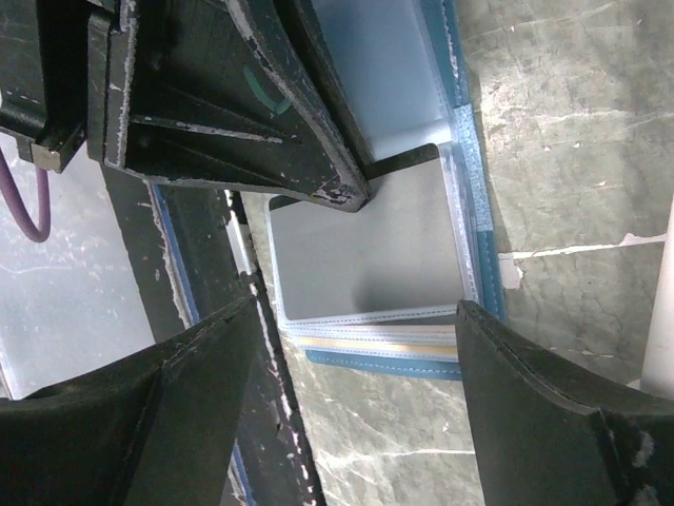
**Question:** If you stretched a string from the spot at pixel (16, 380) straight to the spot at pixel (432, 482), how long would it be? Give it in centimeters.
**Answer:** 57.3 cm

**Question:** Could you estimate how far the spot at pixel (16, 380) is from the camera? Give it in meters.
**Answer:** 0.579 m

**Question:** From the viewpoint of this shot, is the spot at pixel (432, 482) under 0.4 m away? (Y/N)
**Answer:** Y

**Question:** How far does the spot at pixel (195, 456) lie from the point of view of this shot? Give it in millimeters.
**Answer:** 100 mm

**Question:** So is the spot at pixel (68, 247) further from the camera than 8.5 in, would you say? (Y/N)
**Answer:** Y

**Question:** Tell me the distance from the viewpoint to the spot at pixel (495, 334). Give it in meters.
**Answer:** 0.104 m

